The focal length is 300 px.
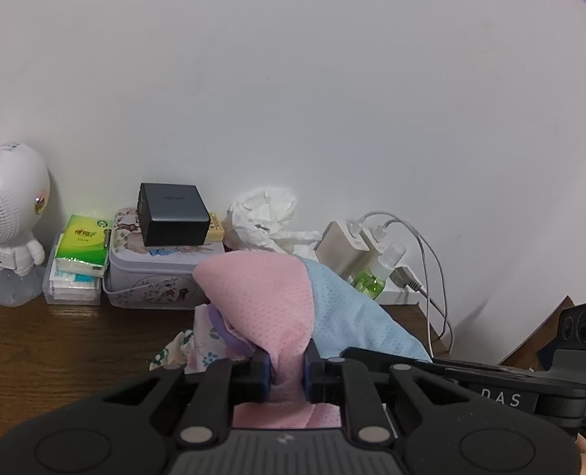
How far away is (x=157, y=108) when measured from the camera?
22.2cm

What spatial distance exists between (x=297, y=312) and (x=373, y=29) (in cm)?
26.5

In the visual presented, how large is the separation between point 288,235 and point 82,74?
0.230 meters

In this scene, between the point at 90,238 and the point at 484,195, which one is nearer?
the point at 90,238

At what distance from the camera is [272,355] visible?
11.4 centimetres

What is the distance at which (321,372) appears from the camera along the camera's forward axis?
9.8 cm

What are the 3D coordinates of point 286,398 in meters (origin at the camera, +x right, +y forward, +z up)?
(-0.002, 0.113, -0.067)

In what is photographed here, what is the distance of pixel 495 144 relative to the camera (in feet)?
1.234

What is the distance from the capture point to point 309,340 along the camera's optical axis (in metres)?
0.125

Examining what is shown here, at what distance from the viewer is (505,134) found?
1.207 ft

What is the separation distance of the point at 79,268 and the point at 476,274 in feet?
2.511

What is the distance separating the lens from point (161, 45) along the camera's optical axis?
19.0 cm

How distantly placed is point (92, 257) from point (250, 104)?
0.188 m

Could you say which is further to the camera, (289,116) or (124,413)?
(289,116)

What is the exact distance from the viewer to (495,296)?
0.834 meters

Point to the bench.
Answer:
(42, 346)

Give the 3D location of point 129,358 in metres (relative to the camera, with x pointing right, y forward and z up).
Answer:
(-0.132, 0.204, -0.094)

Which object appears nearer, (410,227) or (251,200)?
(251,200)
